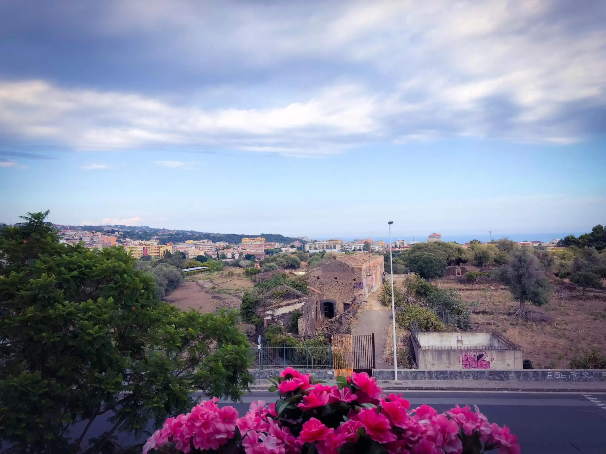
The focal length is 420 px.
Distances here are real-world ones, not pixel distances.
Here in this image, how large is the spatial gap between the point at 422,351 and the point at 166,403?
1232 centimetres

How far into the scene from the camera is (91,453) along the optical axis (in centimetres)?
847

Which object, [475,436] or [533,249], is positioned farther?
[533,249]

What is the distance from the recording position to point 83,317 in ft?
26.0

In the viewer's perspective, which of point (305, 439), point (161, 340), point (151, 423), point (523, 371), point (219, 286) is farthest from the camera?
point (219, 286)

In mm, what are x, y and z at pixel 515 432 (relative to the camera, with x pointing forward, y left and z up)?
(11367, -5687, -5498)

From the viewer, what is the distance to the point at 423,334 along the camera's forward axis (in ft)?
72.0

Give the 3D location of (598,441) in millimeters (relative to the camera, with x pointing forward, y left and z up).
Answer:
(10766, -7474, -5437)

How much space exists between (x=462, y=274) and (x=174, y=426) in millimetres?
59068

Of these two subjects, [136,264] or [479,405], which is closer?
[136,264]

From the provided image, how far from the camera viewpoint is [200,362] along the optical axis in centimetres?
967

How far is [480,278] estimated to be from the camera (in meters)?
51.8

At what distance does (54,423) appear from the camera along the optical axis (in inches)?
291

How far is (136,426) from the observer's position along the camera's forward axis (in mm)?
7961

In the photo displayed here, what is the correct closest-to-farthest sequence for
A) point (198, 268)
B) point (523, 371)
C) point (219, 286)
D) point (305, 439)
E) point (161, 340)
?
point (305, 439), point (161, 340), point (523, 371), point (219, 286), point (198, 268)

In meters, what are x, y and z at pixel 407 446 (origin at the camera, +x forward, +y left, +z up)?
(2.89, -0.71, -1.49)

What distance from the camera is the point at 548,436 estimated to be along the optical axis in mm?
11172

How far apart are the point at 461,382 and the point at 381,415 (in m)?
15.1

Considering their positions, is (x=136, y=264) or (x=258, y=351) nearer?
(x=136, y=264)

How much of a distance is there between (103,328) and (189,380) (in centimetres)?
209

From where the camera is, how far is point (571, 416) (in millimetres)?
12664

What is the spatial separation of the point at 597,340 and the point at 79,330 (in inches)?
1047

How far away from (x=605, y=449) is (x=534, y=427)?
1.78 metres
